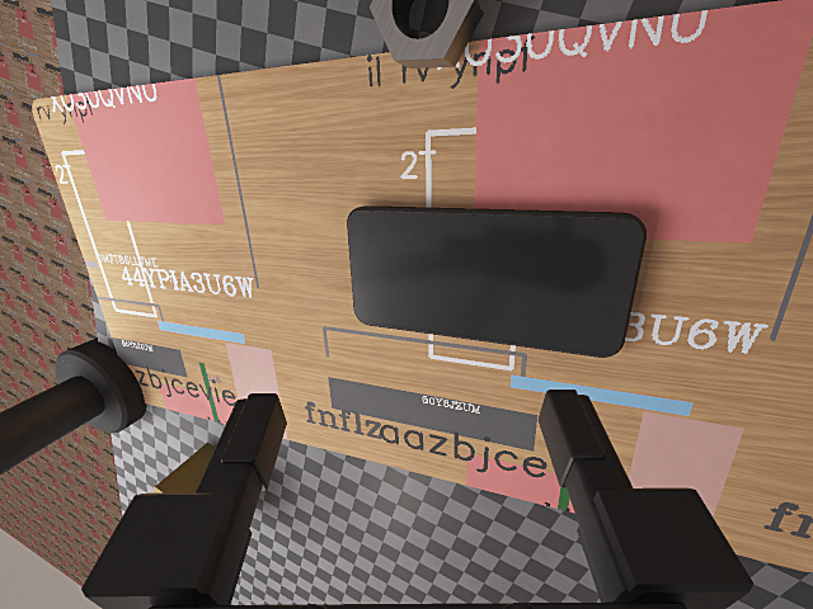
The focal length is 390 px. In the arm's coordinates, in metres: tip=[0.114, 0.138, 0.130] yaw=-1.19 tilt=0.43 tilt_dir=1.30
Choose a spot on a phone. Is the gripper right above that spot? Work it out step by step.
Phone: pixel (498, 274)
Going straight down, the gripper lands at: (473, 299)
Offset right in the picture ~ 0.012 m
Offset up in the picture ~ 0.014 m
Picture right, in the arm's axes = (cos(yaw), sin(yaw)) = (cos(-1.19), sin(-1.19)) = (0.372, -0.928)
Picture up, in the arm's axes = (-sin(yaw), cos(yaw)) = (0.928, 0.372)
Move = offset right * picture right + offset up * picture up = 0.012 * (0.372, -0.928) + 0.014 * (0.928, 0.372) = (0.017, -0.006) m
Goal = tip + move = (0.114, 0.138) + (0.017, -0.006) = (0.131, 0.132) m
Distance to move = sqrt(0.017**2 + (-0.006)**2) = 0.018 m
Lined up (within 0.02 m)? 0.018 < 0.02, so yes
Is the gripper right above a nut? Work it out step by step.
Nut: pixel (433, 47)
Going straight down, the gripper lands at: (473, 299)
Offset right in the picture ~ -0.019 m
Offset up in the picture ~ 0.113 m
Picture right, in the arm's axes = (cos(yaw), sin(yaw)) = (cos(-1.19), sin(-1.19)) = (0.372, -0.928)
Picture up, in the arm's axes = (-sin(yaw), cos(yaw)) = (0.928, 0.372)
Move = offset right * picture right + offset up * picture up = -0.019 * (0.372, -0.928) + 0.113 * (0.928, 0.372) = (0.098, 0.060) m
Goal = tip + move = (0.114, 0.138) + (0.098, 0.060) = (0.212, 0.198) m
Distance to move = sqrt(0.098**2 + 0.060**2) = 0.115 m
Lined up (within 0.02 m)? 0.115 >= 0.02, so no
